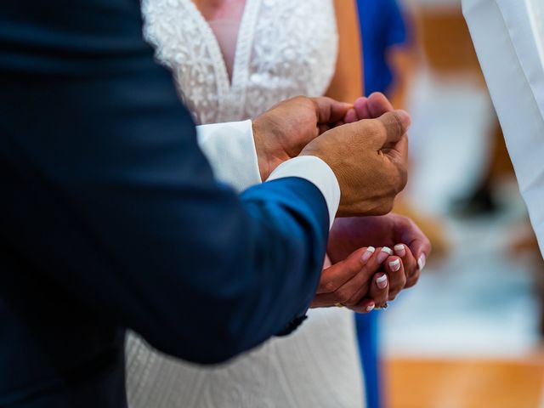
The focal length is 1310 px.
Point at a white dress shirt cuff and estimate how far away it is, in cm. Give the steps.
Location: (231, 152)
Opposite edges: (213, 124), (251, 185)
Span in the image = sqrt((251 - 213)^2 + (185 - 124)^2) = 72 px
True span ≈ 6.5 cm
Depth = focal length * true span / span in the image = 1310 * 6.5 / 72 = 118.3 cm
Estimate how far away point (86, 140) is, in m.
0.89
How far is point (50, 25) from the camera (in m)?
0.88
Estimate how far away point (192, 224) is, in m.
0.90
